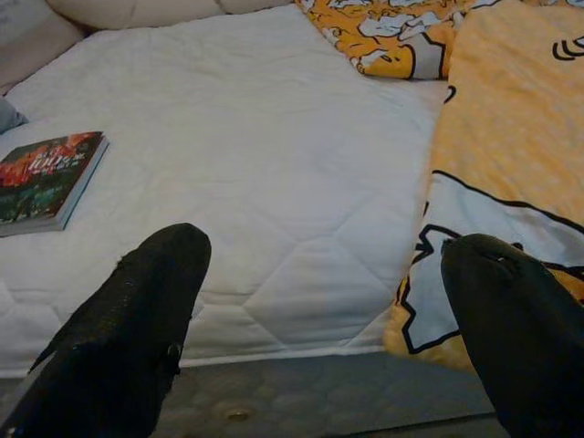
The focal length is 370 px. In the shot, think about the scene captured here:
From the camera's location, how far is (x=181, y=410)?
1.407ft

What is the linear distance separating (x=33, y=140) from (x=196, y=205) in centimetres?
37.8

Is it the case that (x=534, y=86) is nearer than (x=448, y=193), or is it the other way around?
(x=448, y=193)

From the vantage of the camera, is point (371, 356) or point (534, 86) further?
point (534, 86)

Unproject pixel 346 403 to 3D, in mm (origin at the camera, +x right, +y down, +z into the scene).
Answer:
(61, 220, 447)

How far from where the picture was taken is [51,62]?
0.931 metres

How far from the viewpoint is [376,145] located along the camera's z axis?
47.1 centimetres

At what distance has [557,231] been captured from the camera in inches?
12.94

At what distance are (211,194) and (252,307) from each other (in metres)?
0.148

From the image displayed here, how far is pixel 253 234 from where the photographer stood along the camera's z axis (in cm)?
38.8

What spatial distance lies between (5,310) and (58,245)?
3.08 inches

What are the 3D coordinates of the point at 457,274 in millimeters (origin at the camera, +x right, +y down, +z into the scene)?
(41, 13, 92)

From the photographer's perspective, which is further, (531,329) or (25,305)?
(25,305)

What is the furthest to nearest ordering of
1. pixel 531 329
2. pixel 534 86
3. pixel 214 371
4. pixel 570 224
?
1. pixel 534 86
2. pixel 214 371
3. pixel 570 224
4. pixel 531 329

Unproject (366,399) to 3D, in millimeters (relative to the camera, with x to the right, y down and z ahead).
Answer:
(85, 213, 443)

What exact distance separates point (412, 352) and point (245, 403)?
0.699 feet

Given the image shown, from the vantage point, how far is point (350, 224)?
1.251 feet

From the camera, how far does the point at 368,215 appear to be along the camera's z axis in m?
0.383

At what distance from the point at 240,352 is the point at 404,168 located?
27.2 centimetres

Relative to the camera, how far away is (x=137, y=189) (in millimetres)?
460

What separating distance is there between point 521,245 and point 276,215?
0.774 ft

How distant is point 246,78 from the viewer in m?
0.702

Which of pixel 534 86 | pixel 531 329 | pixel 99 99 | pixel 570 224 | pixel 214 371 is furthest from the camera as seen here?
pixel 99 99
